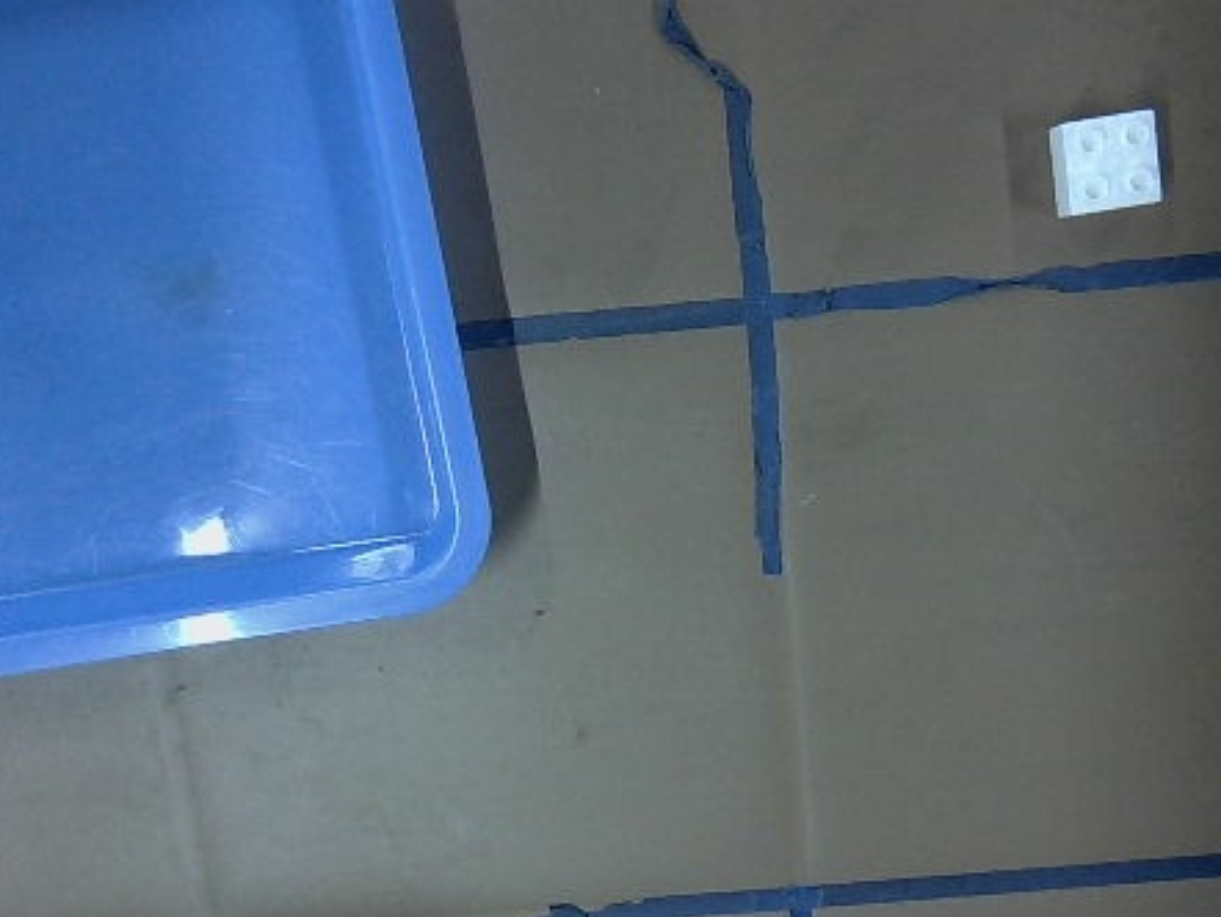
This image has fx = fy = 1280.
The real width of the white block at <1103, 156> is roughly 0.04 metres.
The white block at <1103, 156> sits 0.44 metres from the camera.
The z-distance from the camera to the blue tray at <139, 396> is 0.49 metres.
